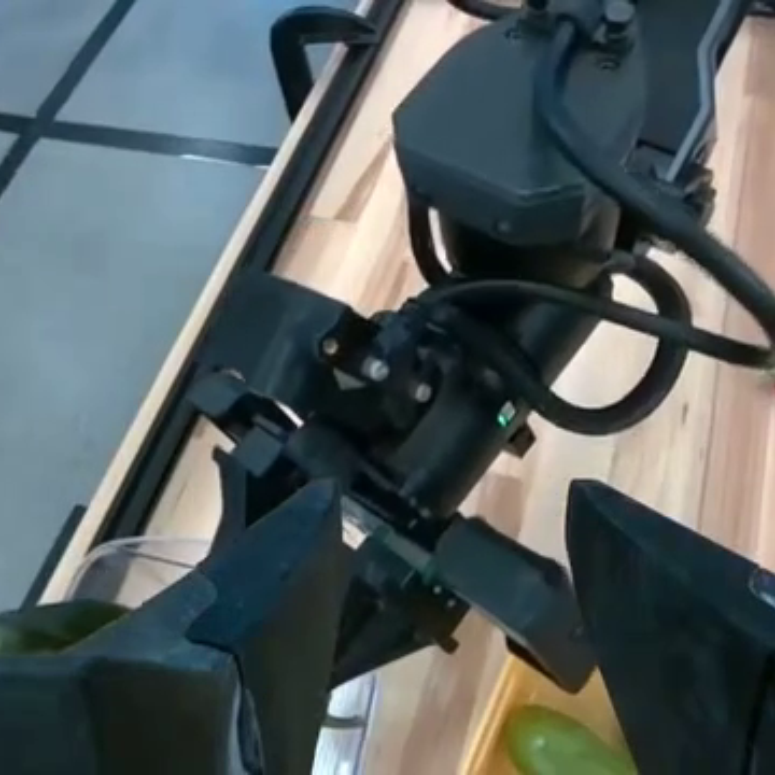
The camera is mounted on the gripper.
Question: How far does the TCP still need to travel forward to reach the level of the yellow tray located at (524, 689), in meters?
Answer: 0.179m

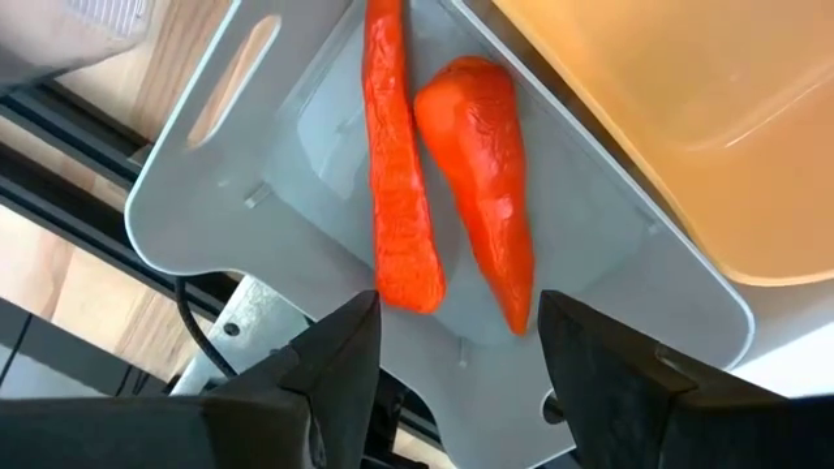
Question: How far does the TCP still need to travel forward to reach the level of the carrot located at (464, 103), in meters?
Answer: 0.069m

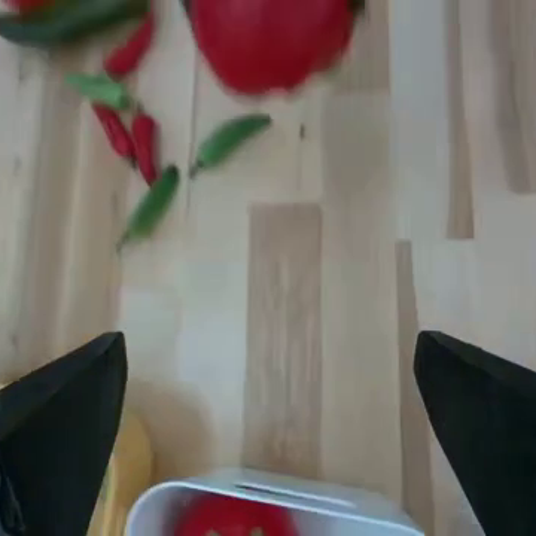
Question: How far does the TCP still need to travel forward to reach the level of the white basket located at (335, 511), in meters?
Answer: 0.057m

